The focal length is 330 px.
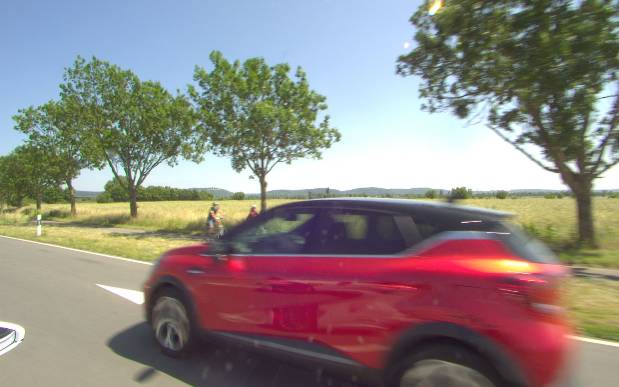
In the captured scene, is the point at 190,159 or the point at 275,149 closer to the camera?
the point at 275,149

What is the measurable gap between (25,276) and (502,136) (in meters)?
14.9

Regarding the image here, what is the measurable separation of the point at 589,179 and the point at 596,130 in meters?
1.88

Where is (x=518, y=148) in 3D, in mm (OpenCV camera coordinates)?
(7819, -1609, 12155)

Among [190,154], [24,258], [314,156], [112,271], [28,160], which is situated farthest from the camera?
[28,160]

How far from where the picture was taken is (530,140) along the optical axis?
1185 centimetres

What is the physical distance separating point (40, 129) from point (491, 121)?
139 ft

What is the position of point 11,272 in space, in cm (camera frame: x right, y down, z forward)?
(-652, 166, 721)

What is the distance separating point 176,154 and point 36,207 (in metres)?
29.9

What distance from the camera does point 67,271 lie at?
7.39 metres

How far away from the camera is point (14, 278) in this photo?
6.66 m

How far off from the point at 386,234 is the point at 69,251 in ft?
38.3

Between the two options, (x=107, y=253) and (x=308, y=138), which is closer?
(x=107, y=253)

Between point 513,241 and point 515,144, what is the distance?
12226mm

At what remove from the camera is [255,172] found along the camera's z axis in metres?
18.5

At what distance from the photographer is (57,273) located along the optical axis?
7.13m

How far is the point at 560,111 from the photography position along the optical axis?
9.85m

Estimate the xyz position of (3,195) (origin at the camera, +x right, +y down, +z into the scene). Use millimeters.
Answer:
(-68848, 531, 74373)

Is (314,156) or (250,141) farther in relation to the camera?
(314,156)

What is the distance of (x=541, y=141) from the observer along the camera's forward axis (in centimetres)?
1061

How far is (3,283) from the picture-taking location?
244 inches

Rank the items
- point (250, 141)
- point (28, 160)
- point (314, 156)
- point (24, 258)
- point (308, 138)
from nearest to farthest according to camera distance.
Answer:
1. point (24, 258)
2. point (250, 141)
3. point (314, 156)
4. point (308, 138)
5. point (28, 160)

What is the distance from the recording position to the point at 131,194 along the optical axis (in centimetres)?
2728
